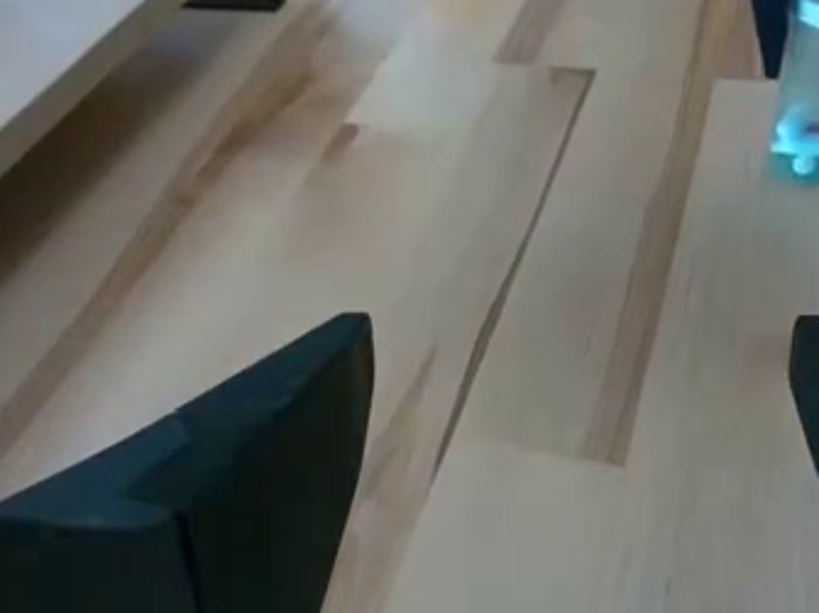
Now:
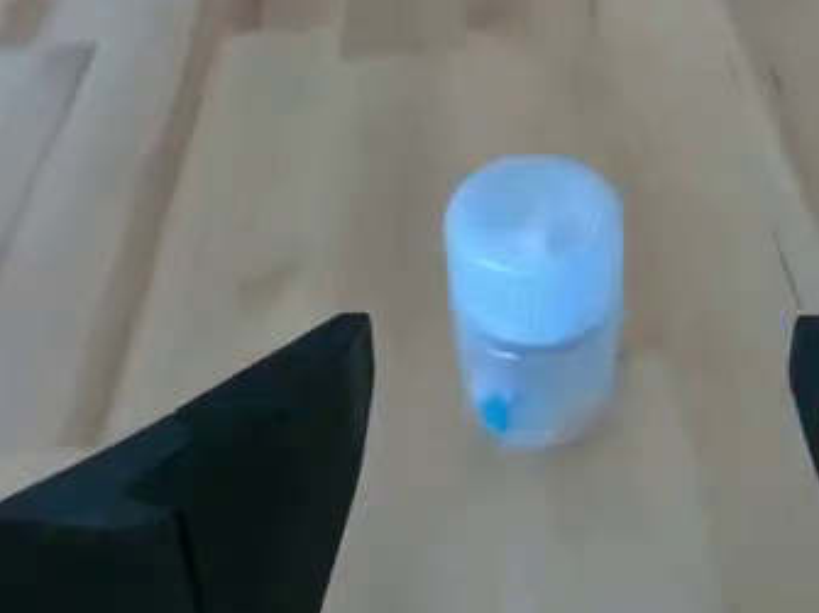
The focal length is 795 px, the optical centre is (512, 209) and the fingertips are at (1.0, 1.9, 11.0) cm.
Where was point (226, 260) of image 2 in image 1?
[732, 316]
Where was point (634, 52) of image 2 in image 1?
out of view
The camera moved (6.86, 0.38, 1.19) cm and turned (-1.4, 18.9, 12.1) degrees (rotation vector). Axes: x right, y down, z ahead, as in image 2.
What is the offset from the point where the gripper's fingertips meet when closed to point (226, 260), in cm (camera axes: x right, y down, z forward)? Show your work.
Same point in image 1: (732, 316)
Lens distortion: small
Without the rotation = (732, 316) rotated by (1.4, -18.9, -12.1) degrees = (481, 273)
Parallax in x = 481 - 226 = 255 px
Pixels from centre = 481 - 512 = -31 px
Depth = (focal length * move right - pixels from centre * move ahead) / parallax = (795 * 6.86 - (-31) * 1.19) / 255 = (5453.7 - (-36.89)) / 255 = 5490.59 / 255 = 21.5 cm
Right of the camera = (x - centre x) * depth / focal length = (226 - 512) * 21.5 / 795 = -7.7 cm
Down from the camera = (y - centre y) * depth / focal length = (260 - 209) * 21.5 / 795 = 1.4 cm
Offset = (right, down, depth) - fingertips = (-7.7, 1.4, 21.5) - (1.0, 1.9, 11.0) = (-8.7, -0.5, 10.5) cm
Is that point where the fingertips would close? no
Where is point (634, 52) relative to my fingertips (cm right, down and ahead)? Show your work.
Same point in image 1: out of view, so can't triangulate
Depth by eye: about 26.4 cm
Right of the camera = (x - centre x) * depth / focal length = (634 - 512) * 26.4 / 795 = 4.1 cm
Down from the camera = (y - centre y) * depth / focal length = (52 - 209) * 26.4 / 795 = -5.2 cm
Offset = (right, down, depth) - fingertips = (4.1, -5.2, 26.4) - (1.0, 1.9, 11.0) = (3.1, -7.1, 15.4) cm
Is that point where the fingertips would close? no
